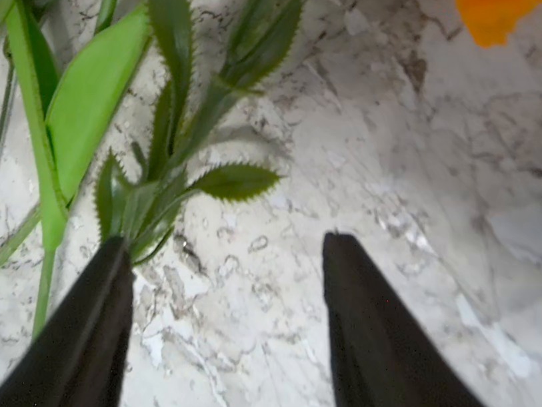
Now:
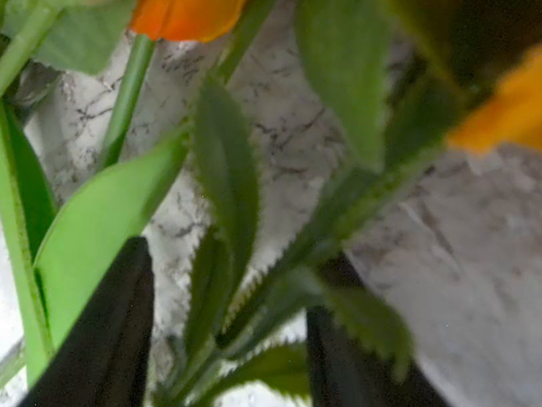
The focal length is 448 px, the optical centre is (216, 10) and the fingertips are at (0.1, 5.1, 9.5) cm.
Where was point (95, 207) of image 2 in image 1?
[88, 68]
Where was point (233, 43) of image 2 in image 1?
out of view
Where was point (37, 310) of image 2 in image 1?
[48, 157]
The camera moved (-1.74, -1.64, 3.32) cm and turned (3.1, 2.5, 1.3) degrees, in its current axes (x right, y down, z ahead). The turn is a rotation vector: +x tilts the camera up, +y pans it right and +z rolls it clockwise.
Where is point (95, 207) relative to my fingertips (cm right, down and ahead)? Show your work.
Same point in image 1: (88, 68)
Lens distortion: small
Without the rotation = (88, 68) rotated by (-3.1, -2.5, -1.3) degrees = (67, 97)
Disparity in y = 97 − 207 = -110 px
Pixels from centre = 97 − 10 = 87 px
Depth = (focal length × move down − pixels from centre × move ahead) ÷ disparity = (448 × (-1.64) − 87 × 3.32) ÷ (-110) = (-734.72 − 288.84) ÷ (-110) = -1023.56 ÷ (-110) = 9.3 cm
Right of the camera ≈ -2.5 cm
Down from the camera ≈ 3.8 cm
From the fingertips = (right, down, depth) − fingertips = (-2.5, 3.8, 9.3) − (0.1, 5.1, 9.5) = (-2.6, -1.3, -0.2) cm
Between the fingers? maybe
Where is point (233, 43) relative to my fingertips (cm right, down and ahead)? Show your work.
Same point in image 1: out of view, so can't triangulate
Depth by eye ≈ 9.5 cm
Right of the camera = (x − centre x) × depth ÷ focal length = (233 − 216) × 9.5 ÷ 448 = 0.4 cm
Down from the camera = (y − centre y) × depth ÷ focal length = (43 − 10) × 9.5 ÷ 448 = 0.7 cm
From the fingertips = (right, down, depth) − fingertips = (0.4, 0.7, 9.5) − (0.1, 5.1, 9.5) = (0.3, -4.4, 0.0) cm
Between the fingers? no
